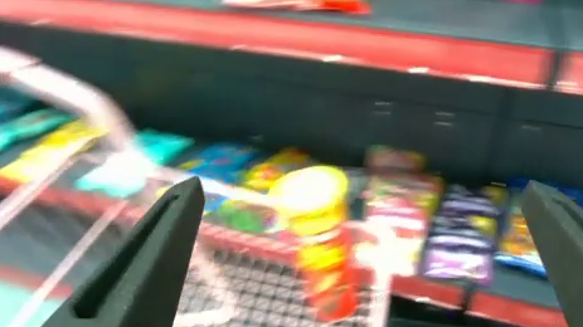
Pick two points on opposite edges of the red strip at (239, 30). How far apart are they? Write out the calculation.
Real span ≈ 4.1 cm
Edge pixels: (237, 49), (241, 14)
Apparent span = sqrt((241 - 237)^2 + (49 - 14)^2) = 35 px
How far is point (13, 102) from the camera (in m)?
1.144
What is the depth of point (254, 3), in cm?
49.8
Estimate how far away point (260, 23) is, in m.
0.493
